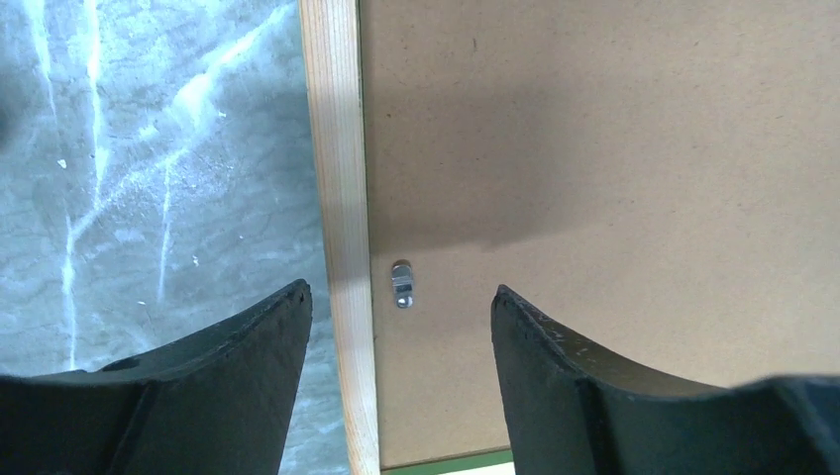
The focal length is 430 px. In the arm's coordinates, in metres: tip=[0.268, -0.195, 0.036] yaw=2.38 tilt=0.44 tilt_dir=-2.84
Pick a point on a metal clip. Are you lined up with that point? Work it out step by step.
Metal clip: pixel (400, 271)
Spot straight below the gripper: (390, 256)
Error right in the picture ≈ 0.003 m
Error up in the picture ≈ -0.006 m
Picture right, in the arm's axes = (cos(yaw), sin(yaw)) = (cos(2.38), sin(2.38)) = (-0.724, 0.690)
Picture up, in the arm's axes = (-sin(yaw), cos(yaw)) = (-0.690, -0.724)
Move = error right × picture right + error up × picture up = 0.003 × (-0.724, 0.690) + (-0.006) × (-0.690, -0.724) = (0.002, 0.006) m
Target = tip + move = (0.268, -0.195) + (0.002, 0.006) = (0.270, -0.189) m
Length of the move = √(0.002² + 0.006²) = 0.006 m
Lined up (within 0.02 m)? 0.006 < 0.02, so yes
